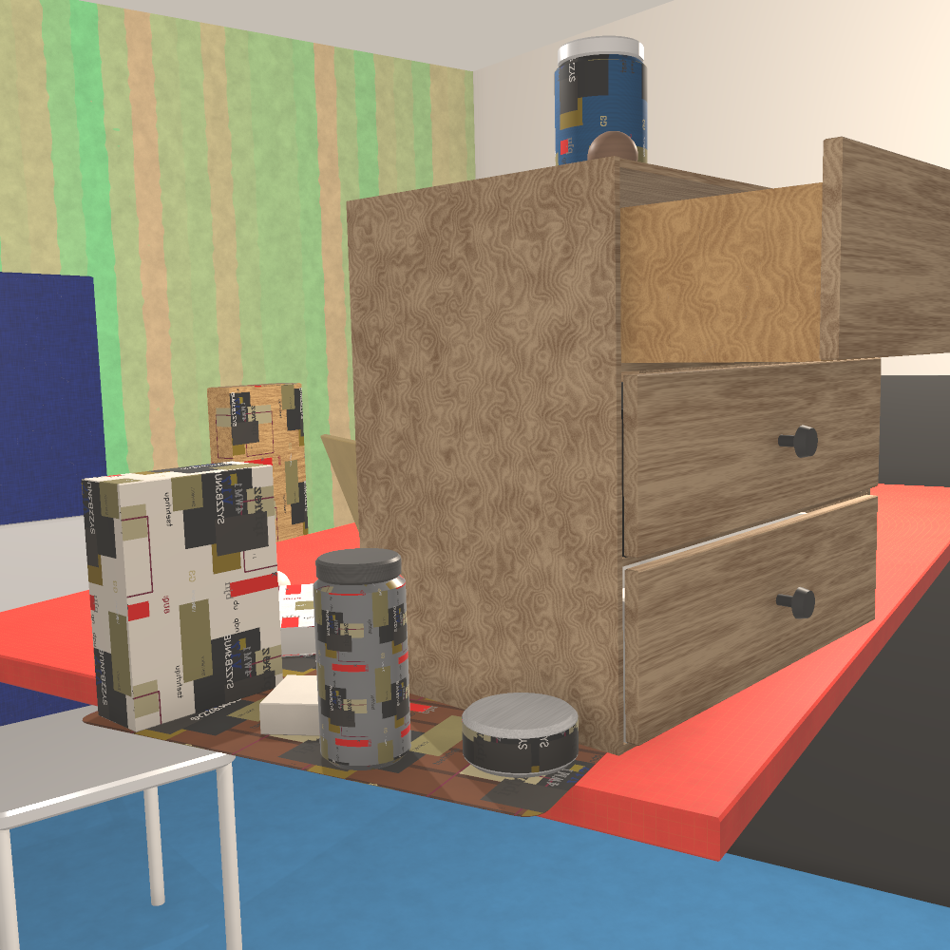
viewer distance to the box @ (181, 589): 85.0 cm
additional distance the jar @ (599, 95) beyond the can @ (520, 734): 15.8 cm
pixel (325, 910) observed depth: 217.1 cm
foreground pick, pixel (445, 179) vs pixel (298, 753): Pixel (298, 753)
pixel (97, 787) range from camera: 171.2 cm
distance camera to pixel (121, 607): 82.2 cm
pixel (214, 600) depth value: 87.4 cm
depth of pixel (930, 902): 214.3 cm
